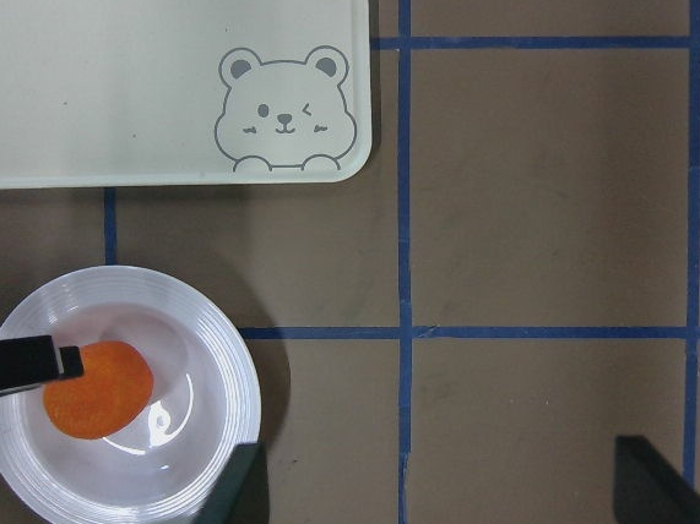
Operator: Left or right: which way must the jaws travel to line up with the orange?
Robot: left
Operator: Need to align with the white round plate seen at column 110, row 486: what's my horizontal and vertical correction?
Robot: 247mm left and 167mm down
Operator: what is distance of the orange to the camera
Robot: ~409mm
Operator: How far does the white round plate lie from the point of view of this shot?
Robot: ~464mm
